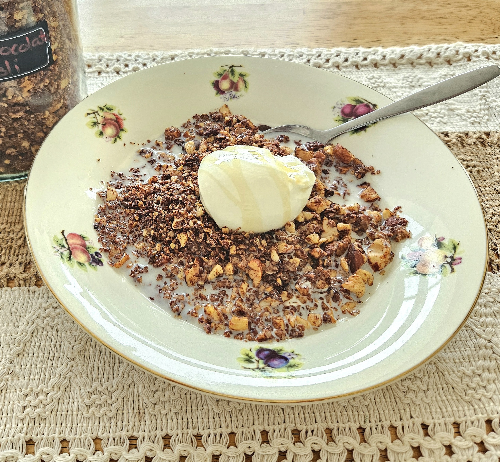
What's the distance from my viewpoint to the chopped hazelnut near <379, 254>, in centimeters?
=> 34.3 cm
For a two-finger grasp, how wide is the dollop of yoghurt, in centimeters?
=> 5.7 cm
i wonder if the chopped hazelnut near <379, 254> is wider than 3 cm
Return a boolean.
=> false
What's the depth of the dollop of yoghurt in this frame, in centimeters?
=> 35.0 cm
